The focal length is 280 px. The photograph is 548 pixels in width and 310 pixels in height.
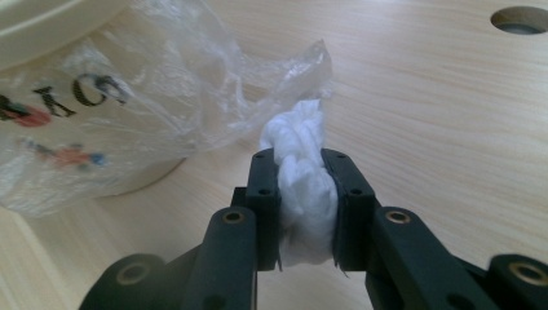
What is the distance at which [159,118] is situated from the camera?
16.5 centimetres

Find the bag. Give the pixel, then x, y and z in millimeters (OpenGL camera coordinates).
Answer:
(160, 97), at (-68, 35, -170)

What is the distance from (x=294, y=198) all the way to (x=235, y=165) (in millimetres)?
145

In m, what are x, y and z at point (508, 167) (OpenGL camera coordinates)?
(0.150, -0.008, -0.178)

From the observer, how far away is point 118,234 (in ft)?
0.668

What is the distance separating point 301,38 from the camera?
1.022ft

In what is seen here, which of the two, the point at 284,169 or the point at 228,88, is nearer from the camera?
the point at 284,169

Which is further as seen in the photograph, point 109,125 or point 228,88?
point 228,88

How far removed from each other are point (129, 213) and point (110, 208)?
0.020 m

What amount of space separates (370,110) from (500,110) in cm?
9.2

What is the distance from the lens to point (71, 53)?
0.138 meters

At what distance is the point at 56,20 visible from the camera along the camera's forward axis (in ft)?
0.422

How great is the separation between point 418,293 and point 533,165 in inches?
7.46

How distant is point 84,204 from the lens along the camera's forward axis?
0.743 ft

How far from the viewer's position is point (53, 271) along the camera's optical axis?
195 mm

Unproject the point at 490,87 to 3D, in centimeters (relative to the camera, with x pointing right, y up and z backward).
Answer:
(17.1, 5.3, -22.0)

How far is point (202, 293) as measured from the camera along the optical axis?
47 millimetres

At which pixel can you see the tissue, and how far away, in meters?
(304, 187), 0.081 meters

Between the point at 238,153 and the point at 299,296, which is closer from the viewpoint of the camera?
the point at 299,296
